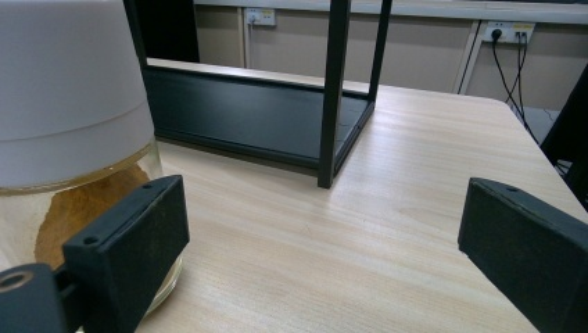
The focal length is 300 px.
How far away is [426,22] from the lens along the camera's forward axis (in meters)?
1.23

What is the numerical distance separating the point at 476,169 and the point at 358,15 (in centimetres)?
118.0

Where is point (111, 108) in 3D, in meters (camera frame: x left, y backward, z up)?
(0.068, -0.112, 0.022)

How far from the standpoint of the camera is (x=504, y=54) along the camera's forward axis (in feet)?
3.95

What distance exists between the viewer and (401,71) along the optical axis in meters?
1.36

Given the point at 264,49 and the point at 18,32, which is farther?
the point at 264,49

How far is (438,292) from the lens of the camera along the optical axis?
189mm

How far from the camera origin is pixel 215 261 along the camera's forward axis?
0.20 metres

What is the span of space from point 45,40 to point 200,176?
0.20 m

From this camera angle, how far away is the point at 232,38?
158.8 cm

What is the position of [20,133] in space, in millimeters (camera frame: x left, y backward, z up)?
(89, -98, 11)

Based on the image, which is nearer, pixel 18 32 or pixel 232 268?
pixel 18 32

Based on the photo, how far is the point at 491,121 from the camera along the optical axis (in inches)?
17.87

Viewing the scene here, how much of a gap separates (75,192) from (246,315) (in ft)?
0.36

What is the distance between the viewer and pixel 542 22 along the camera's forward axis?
1121 mm

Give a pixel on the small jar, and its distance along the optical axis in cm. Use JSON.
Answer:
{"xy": [74, 139], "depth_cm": 10.6}

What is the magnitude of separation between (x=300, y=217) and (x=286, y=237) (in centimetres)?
2.6

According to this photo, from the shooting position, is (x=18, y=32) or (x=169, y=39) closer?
(x=18, y=32)
